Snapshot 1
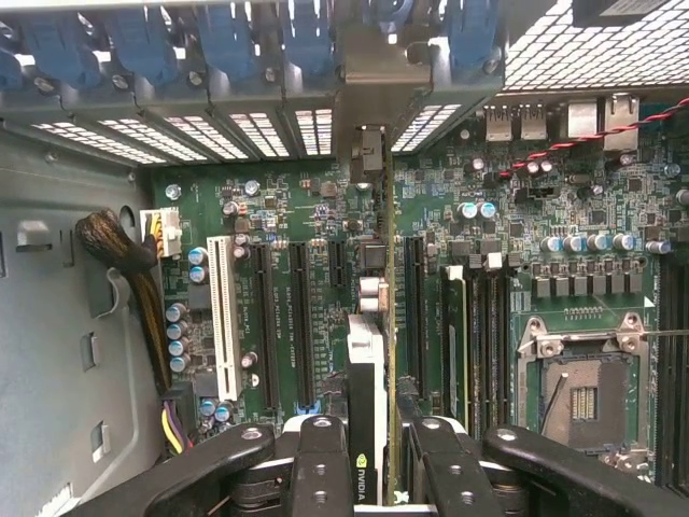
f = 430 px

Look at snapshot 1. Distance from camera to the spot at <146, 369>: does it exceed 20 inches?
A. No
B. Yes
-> A
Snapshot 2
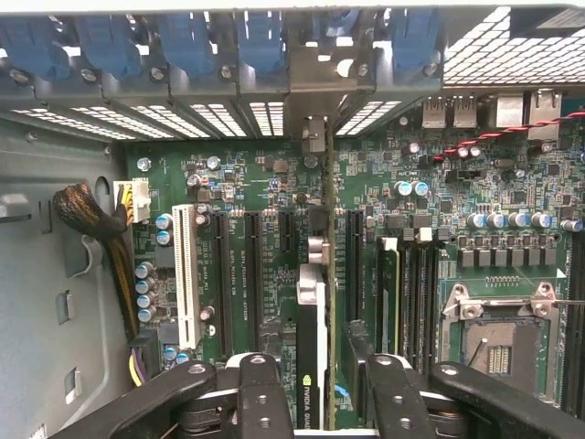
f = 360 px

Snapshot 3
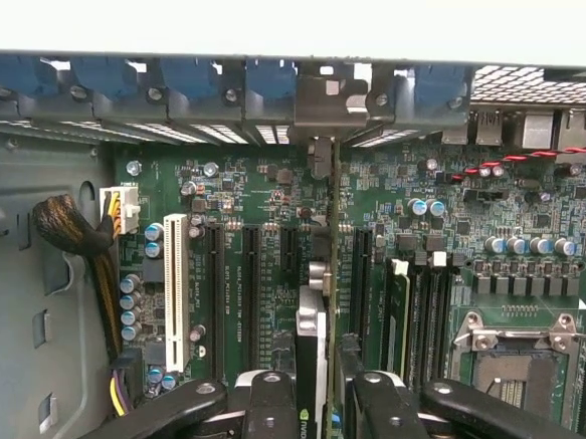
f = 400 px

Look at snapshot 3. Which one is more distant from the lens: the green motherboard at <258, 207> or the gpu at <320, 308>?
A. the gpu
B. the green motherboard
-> B
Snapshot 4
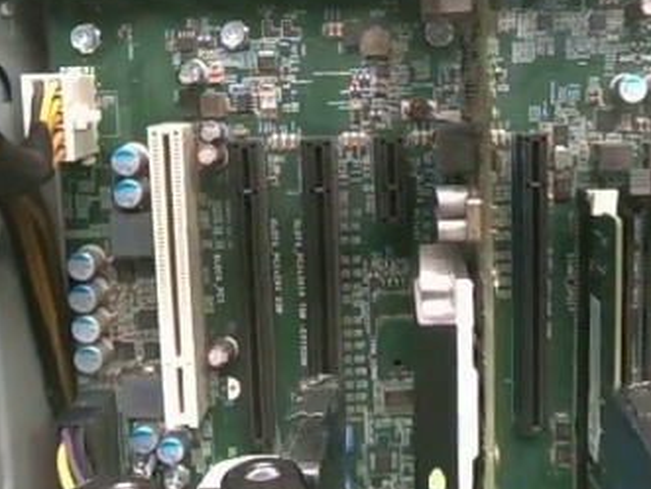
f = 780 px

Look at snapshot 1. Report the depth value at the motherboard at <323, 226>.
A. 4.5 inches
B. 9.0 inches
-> B
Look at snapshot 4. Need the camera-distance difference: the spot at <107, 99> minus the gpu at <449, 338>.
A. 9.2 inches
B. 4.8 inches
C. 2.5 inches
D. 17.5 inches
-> C
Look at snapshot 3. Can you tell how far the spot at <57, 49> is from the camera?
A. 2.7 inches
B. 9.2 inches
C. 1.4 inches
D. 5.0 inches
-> A
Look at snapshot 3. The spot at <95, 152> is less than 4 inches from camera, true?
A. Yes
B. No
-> B
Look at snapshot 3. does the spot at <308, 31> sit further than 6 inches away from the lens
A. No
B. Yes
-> A
